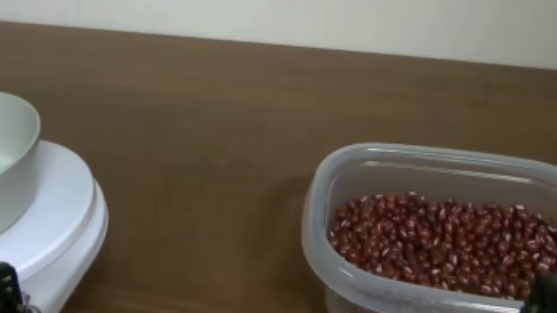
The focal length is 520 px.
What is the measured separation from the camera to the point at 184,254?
340 millimetres

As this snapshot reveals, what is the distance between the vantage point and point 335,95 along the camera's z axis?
52.5 cm

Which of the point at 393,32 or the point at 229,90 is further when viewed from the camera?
the point at 393,32

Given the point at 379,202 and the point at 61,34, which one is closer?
the point at 379,202

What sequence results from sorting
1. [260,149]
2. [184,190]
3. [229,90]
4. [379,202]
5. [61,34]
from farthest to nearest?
[61,34] → [229,90] → [260,149] → [184,190] → [379,202]

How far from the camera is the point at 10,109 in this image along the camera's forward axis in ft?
1.063

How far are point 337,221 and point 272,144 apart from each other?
0.521ft

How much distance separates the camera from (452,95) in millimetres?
534

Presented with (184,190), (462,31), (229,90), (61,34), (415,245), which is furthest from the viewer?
(61,34)

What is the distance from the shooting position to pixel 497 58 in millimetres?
596

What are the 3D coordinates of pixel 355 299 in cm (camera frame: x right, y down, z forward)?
(3.3, 6.1, 23.2)

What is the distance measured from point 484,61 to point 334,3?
0.621 ft

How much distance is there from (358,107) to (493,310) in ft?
1.006

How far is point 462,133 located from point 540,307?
1.313ft

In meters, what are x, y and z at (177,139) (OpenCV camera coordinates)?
(-0.086, -0.015, 0.448)

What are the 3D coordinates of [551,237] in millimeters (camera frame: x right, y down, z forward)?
(151, 44, 291)

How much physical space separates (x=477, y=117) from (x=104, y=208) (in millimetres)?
352

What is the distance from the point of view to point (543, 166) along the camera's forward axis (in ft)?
0.987

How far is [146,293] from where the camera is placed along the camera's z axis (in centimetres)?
31.4

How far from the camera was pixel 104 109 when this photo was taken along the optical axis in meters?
0.485

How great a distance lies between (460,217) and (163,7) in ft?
1.496

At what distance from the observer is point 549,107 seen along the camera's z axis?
51.9 cm
